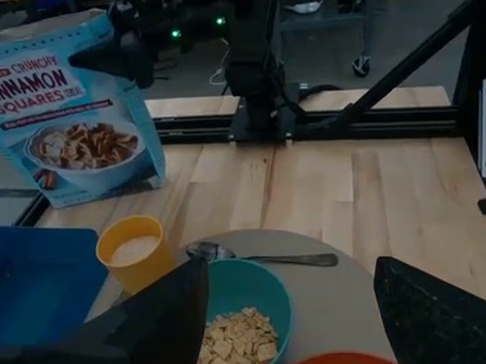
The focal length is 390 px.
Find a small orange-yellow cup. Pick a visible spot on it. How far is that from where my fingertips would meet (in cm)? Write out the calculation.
Where the fingertips would meet: at (298, 277), depth ≈ 11.0 cm
Small orange-yellow cup: at (139, 273), depth ≈ 44.1 cm
Ahead = object depth - fingertip depth = 44.1 - 11.0 = 33.1 cm
Right of the fingertips ≈ -15.2 cm
Down from the fingertips ≈ 5.4 cm
Straight-line distance = √(ahead² + right² + down²) = √(33.1² + (-15.2)² + 5.4²) = 36.8 cm
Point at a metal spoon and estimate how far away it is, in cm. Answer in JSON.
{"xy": [313, 260], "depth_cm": 52.1}
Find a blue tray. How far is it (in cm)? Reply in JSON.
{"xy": [13, 297], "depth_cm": 54.2}
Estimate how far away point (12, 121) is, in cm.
53.9
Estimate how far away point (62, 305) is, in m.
0.451
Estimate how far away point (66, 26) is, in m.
0.475
